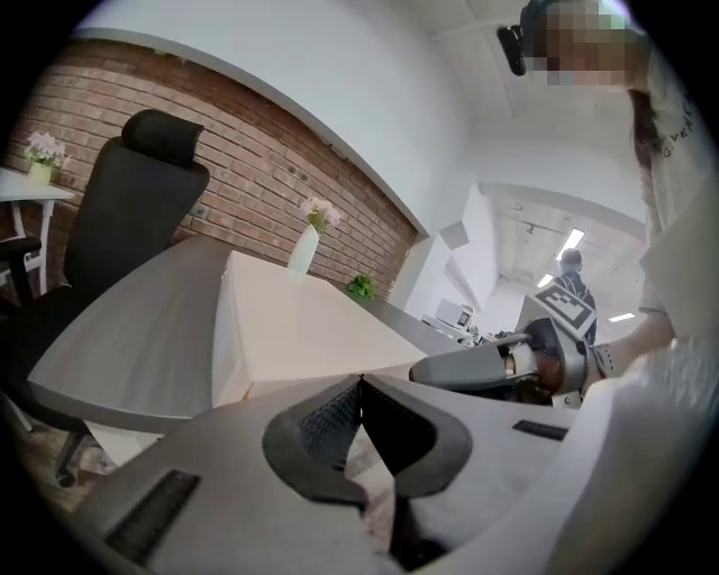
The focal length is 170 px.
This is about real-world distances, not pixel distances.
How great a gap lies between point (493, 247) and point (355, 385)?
416.7 centimetres

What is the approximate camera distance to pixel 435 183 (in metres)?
1.21

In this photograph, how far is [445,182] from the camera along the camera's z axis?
1289mm

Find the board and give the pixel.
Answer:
(292,327)

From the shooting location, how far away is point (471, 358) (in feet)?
0.33

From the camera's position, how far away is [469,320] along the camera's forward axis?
1.78 m

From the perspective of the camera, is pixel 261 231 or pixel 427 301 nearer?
pixel 261 231

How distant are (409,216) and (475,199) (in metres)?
0.76

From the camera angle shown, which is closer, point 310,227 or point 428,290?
point 310,227

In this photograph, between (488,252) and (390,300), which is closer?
(390,300)

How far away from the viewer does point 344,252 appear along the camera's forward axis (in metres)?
1.07

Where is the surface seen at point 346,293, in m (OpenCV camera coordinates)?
(-0.066, 0.029, 0.831)

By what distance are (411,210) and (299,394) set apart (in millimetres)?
1291

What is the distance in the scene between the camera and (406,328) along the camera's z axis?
70.3 centimetres

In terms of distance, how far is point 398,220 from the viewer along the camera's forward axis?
1.27 metres

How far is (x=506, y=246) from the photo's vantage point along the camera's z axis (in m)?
3.35

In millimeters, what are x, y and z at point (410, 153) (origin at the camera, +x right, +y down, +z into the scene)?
(341, -908, 940)

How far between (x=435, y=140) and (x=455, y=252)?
3.758ft
